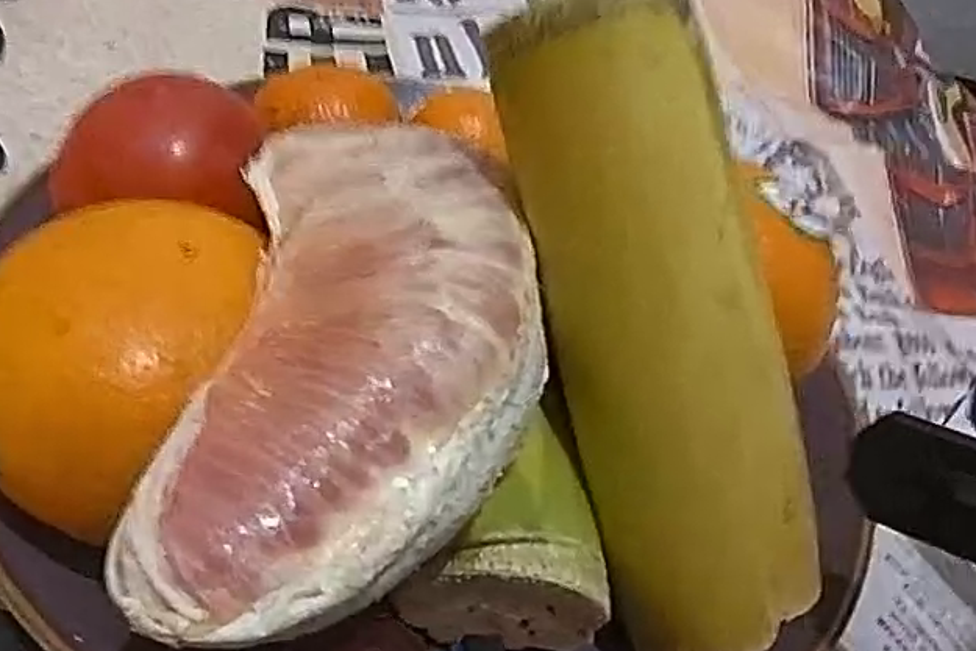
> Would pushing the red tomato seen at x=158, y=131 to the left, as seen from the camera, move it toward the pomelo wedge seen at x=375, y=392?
no
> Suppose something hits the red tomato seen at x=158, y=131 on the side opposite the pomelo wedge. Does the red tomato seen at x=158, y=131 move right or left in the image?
right
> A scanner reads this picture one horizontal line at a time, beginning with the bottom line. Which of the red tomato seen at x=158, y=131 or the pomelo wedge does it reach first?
the pomelo wedge
